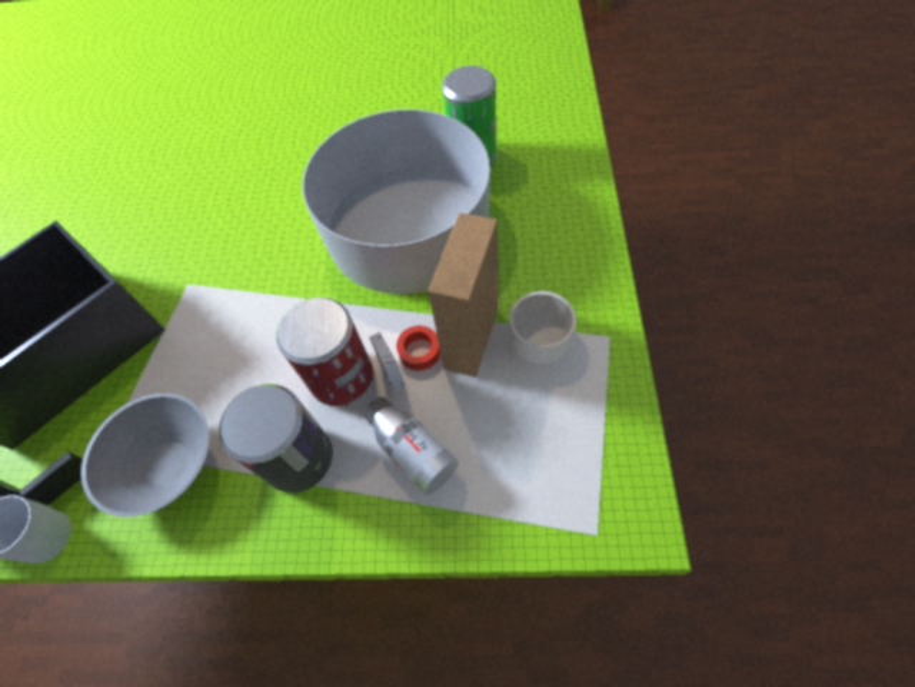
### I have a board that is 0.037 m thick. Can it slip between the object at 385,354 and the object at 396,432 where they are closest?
No

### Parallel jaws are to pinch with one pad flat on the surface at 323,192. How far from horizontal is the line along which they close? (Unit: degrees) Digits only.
2

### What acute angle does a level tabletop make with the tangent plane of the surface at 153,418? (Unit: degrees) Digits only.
47

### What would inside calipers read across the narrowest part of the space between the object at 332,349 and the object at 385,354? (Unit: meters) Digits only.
0.008

